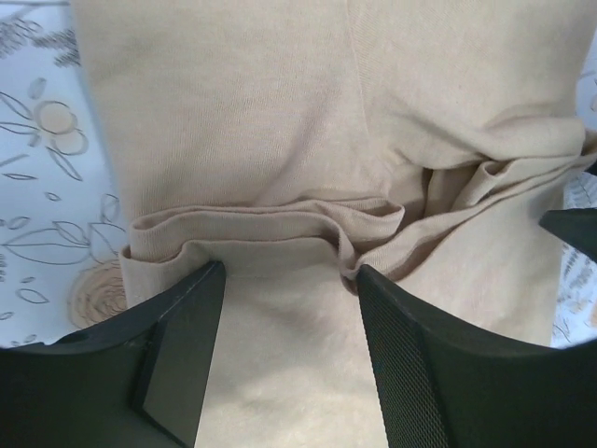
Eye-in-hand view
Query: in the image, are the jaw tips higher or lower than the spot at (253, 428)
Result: higher
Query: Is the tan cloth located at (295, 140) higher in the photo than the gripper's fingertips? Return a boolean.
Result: true
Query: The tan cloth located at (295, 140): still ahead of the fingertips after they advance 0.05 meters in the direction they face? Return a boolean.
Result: false
